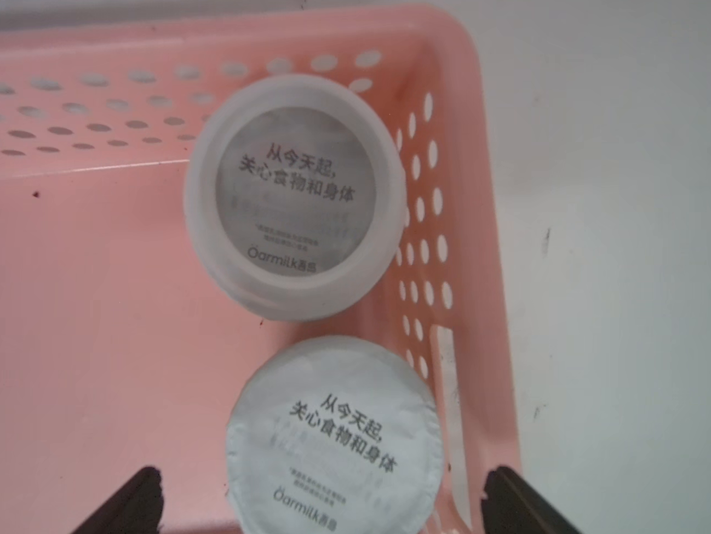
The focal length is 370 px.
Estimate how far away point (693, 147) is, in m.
0.21
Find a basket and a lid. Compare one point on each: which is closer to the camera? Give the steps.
Basket: pixel (27, 352), depth ≈ 17.6 cm
Lid: pixel (333, 432), depth ≈ 10.9 cm
Compare the depths: 10.9 < 17.6
Closer to the camera: lid
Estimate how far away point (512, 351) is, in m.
0.20
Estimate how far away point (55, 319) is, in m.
0.18
